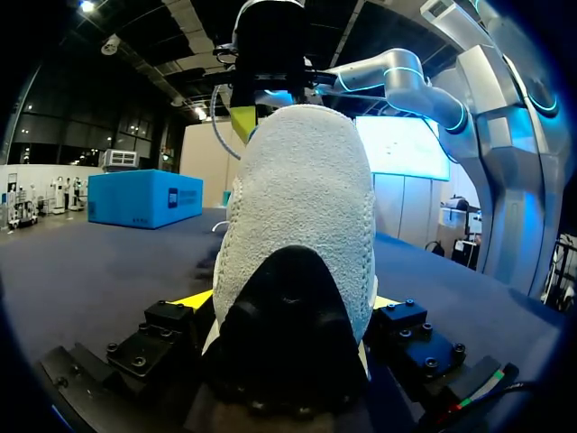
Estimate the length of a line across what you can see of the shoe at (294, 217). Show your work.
Real size ≈ 5.7 cm
Opposite edges: (227, 209), (375, 228)
Apparent size = √((375 - 227)² + (228 - 209)²) = 149 px
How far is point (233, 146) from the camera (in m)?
2.392
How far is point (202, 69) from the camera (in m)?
3.498
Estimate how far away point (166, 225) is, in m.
0.434
